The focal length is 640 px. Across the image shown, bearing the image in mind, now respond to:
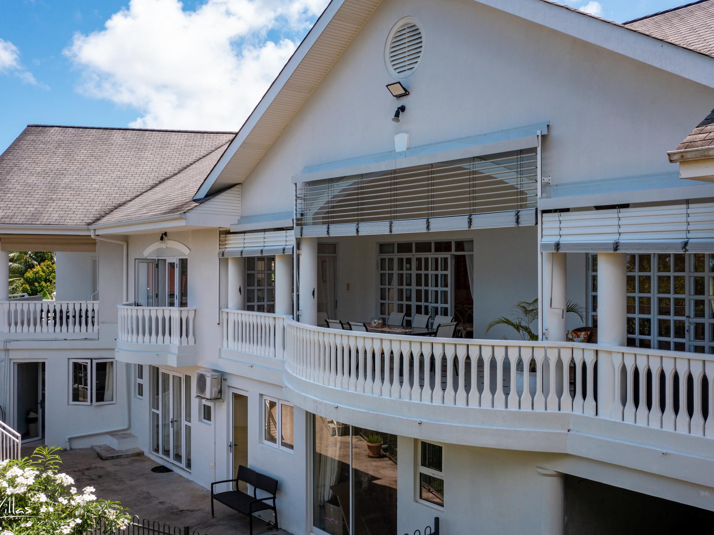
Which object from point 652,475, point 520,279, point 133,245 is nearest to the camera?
point 652,475

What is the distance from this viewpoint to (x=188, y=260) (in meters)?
16.1

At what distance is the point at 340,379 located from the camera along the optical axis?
381 inches

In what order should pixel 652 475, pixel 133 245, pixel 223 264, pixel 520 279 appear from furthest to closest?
pixel 133 245, pixel 223 264, pixel 520 279, pixel 652 475

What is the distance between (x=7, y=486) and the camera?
6882 millimetres

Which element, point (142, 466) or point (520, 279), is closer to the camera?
point (520, 279)

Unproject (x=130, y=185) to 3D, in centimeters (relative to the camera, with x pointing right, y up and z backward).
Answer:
(-694, 254, -2008)

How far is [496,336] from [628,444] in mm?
5098

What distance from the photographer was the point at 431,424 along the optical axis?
8.35 m

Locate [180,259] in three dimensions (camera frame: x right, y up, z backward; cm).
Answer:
(-450, 20, -1668)

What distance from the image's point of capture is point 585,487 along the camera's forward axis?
8.55 metres

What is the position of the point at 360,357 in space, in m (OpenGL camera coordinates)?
(0.06, -1.31, -9.26)

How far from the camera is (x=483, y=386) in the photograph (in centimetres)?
834

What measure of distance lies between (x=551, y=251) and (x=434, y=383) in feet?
7.83

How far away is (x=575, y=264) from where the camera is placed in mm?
10233

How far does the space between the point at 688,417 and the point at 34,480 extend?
7.02 meters

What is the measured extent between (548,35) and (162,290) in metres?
12.6

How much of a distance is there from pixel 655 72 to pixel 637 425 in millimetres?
3981

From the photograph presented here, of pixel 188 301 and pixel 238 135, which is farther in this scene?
pixel 188 301

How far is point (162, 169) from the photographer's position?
21.0 meters

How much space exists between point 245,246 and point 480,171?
21.7 ft

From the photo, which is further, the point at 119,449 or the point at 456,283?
the point at 119,449

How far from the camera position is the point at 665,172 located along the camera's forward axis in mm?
6942
